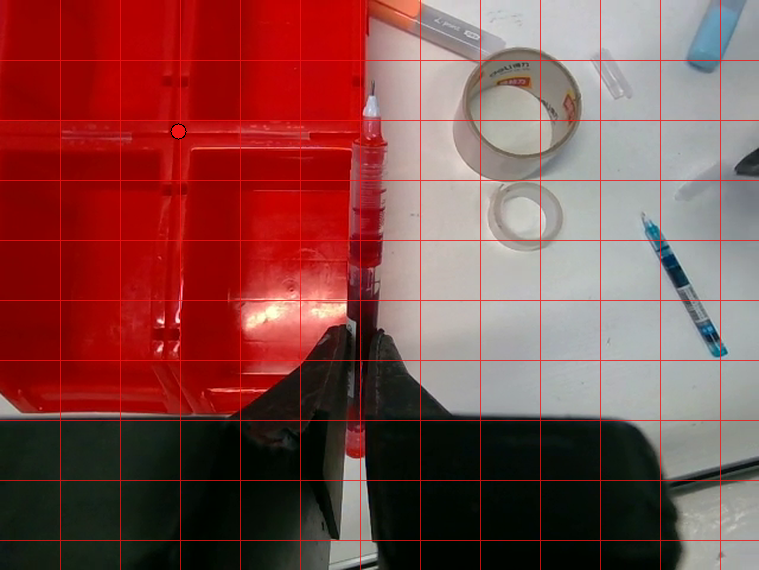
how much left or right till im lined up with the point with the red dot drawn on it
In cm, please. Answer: 12.1 to the left
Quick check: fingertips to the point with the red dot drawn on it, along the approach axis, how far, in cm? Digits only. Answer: 17.6
